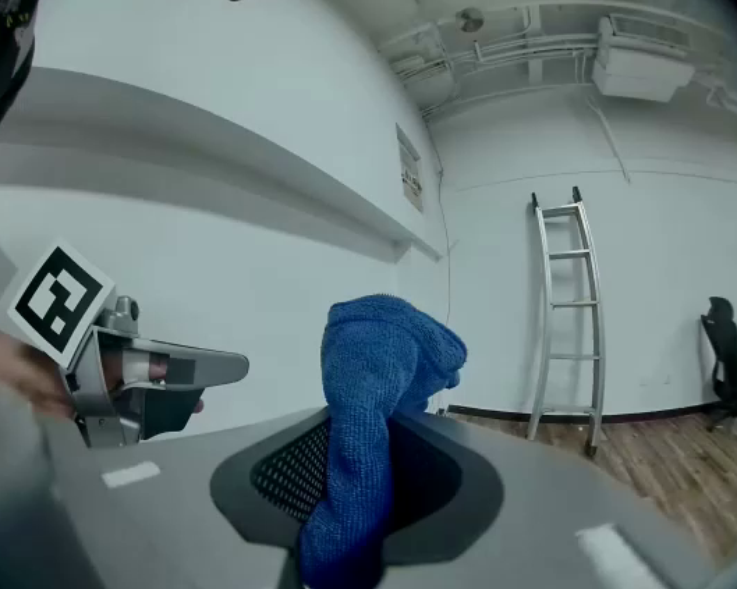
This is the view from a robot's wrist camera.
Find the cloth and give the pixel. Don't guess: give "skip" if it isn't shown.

column 369, row 417

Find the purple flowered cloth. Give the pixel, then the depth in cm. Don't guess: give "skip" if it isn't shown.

skip

